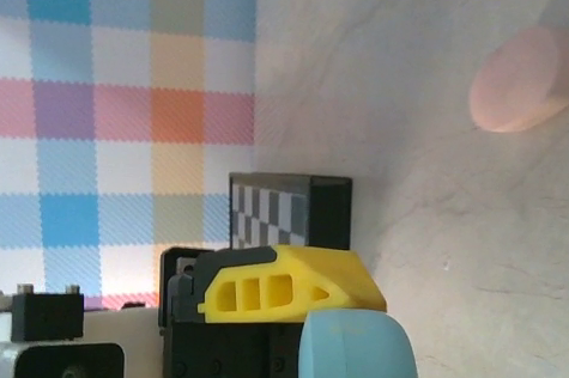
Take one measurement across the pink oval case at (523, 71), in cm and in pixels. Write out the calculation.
True size ~ 4.4 cm
Endpoints: (504, 43), (553, 117)
Size in pixels = sqrt((553 - 504)**2 + (117 - 43)**2) = 89 px
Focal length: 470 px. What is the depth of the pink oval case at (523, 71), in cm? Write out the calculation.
Distance = focal length * true size / size in pixels = 470 * 4.4 / 89 = 23.2 cm
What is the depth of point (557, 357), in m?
0.24
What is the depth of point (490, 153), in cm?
27.8
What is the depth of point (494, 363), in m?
0.28
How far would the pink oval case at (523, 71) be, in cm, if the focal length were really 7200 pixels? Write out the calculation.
Distance = focal length * true size / size in pixels = 7200 * 4.4 / 89 = 356.0 cm
